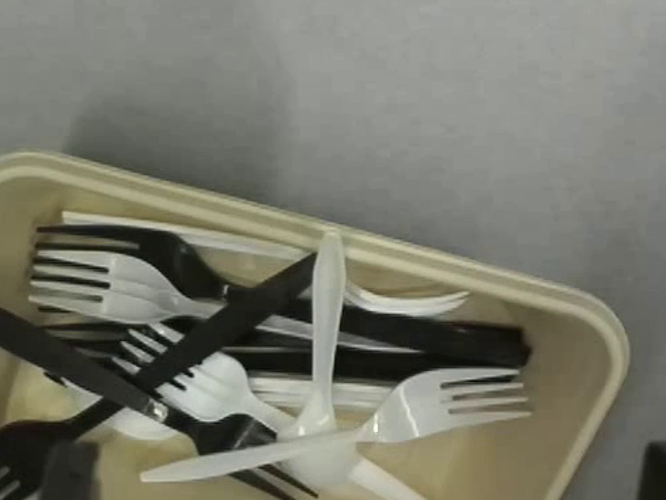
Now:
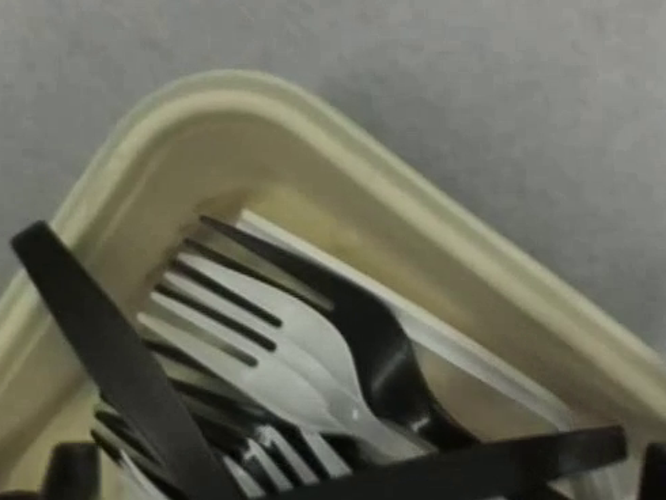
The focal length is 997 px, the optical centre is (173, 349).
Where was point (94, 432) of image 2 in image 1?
[42, 373]
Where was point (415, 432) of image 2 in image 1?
[220, 297]
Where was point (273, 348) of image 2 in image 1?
[109, 286]
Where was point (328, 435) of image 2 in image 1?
[164, 321]
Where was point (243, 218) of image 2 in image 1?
[64, 216]
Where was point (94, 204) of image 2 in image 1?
out of view
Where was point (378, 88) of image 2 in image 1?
[107, 111]
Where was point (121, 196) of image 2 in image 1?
out of view
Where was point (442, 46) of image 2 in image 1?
[129, 74]
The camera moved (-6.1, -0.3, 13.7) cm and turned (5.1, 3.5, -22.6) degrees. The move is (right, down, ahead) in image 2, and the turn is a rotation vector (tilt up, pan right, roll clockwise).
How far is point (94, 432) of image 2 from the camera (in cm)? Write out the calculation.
Match in image 1: (42, 373)
Lens distortion: small
Without the rotation = (42, 373) rotated by (-5.1, -3.5, 22.6) degrees = (-36, 396)
Shift in x = -36 - 94 = -130 px
Pixels from centre = -36 - 173 = -209 px
Depth = (focal length · move right - pixels from centre · move ahead) / shift = (997 · (-6.1) - (-209) · 13.7) / (-130) = (-6081.7 - (-2863.3)) / (-130) = -3218.4 / (-130) = 24.8 cm
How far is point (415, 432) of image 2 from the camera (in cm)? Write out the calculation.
Match in image 1: (220, 297)
Lens distortion: small
Without the rotation = (220, 297) rotated by (-5.1, -3.5, 22.6) degrees = (160, 394)
Shift in x = 160 - 415 = -255 px
Pixels from centre = 160 - 173 = -13 px
Depth = (focal length · move right - pixels from centre · move ahead) / shift = (997 · (-6.1) - (-13) · 13.7) / (-255) = (-6081.7 - (-178.1)) / (-255) = -5903.6 / (-255) = 23.2 cm
